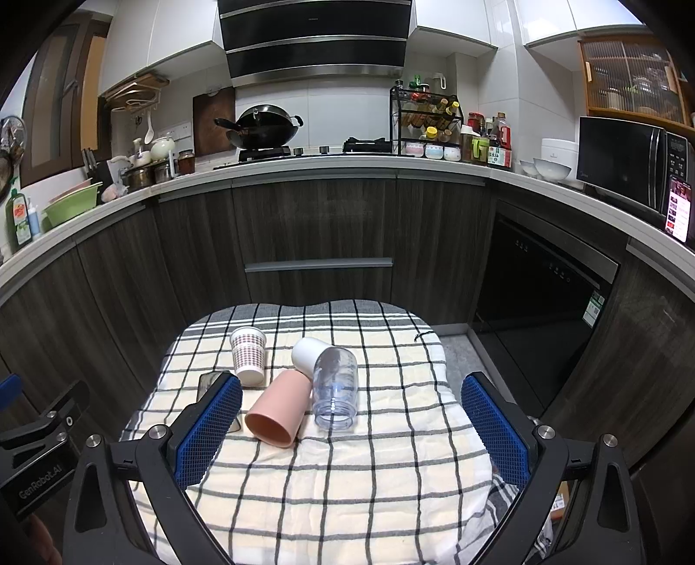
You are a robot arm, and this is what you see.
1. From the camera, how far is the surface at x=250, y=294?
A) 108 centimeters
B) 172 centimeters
A) 108 centimeters
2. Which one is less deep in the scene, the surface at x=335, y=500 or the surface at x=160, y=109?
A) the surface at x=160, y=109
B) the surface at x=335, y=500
B) the surface at x=335, y=500
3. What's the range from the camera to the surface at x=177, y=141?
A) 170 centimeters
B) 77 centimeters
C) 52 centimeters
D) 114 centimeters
D) 114 centimeters
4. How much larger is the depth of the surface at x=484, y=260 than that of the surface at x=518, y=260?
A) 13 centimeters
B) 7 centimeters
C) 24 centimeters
C) 24 centimeters
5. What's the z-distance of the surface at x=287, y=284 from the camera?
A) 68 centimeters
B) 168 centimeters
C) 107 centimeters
C) 107 centimeters
